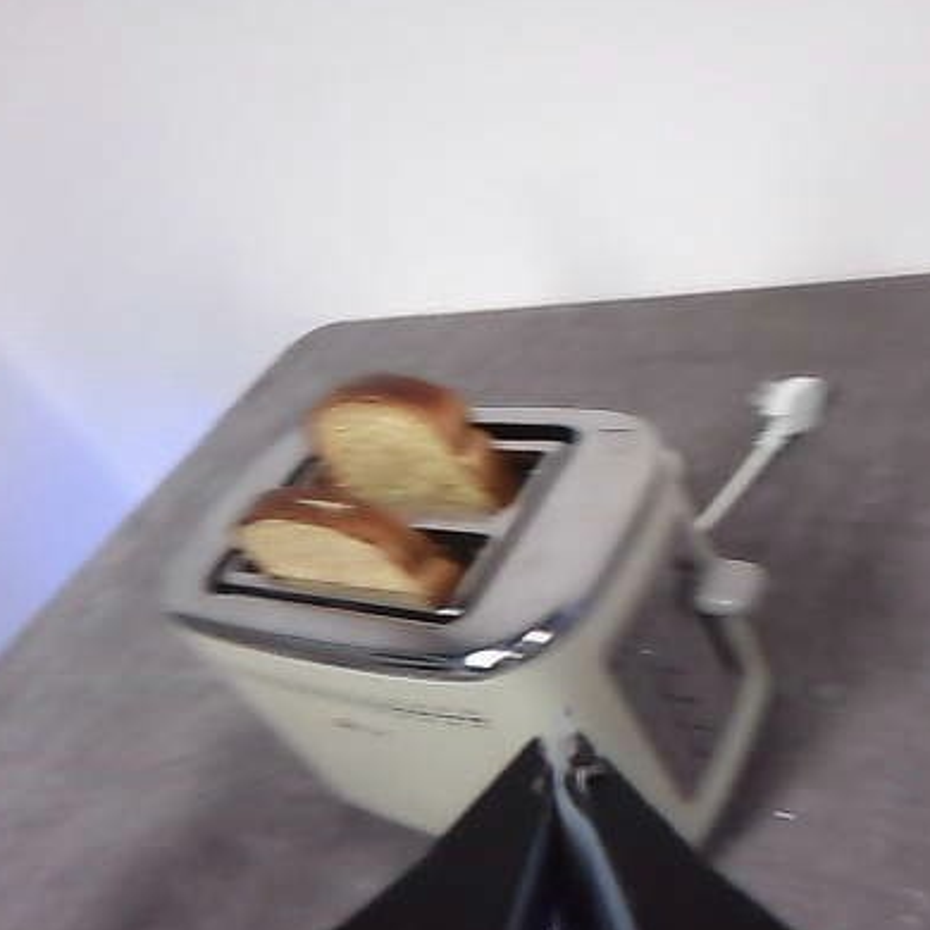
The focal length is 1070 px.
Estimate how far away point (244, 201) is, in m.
1.067
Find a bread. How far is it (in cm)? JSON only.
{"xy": [401, 442], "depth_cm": 49.8}
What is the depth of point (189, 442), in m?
1.463
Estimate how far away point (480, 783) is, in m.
0.478
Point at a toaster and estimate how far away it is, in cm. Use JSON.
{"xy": [597, 614], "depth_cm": 41.7}
